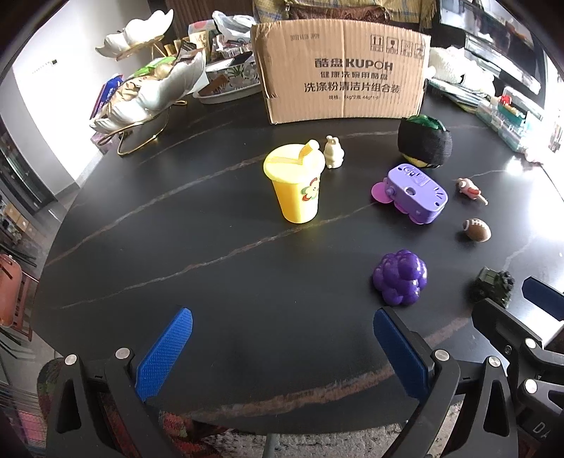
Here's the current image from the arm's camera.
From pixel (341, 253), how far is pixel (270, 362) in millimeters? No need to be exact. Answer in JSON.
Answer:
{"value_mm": 95}
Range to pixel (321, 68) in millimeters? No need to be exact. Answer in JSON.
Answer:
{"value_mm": 197}
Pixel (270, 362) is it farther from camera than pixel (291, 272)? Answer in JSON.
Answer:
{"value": false}
